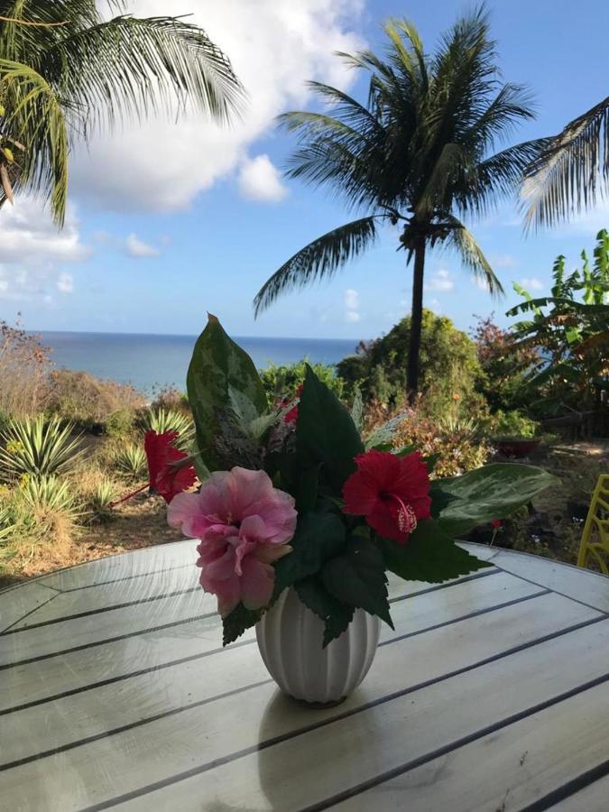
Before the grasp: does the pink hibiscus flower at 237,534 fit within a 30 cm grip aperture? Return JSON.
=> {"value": true}
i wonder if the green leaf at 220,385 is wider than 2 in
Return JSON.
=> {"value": true}
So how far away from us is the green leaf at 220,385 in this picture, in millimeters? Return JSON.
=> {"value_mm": 782}
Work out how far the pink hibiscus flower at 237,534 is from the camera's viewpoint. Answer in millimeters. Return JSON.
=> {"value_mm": 660}
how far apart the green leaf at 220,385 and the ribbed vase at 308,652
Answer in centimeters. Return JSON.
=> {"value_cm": 29.1}
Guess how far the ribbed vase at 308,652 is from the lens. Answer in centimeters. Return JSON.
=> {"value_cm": 76.1}
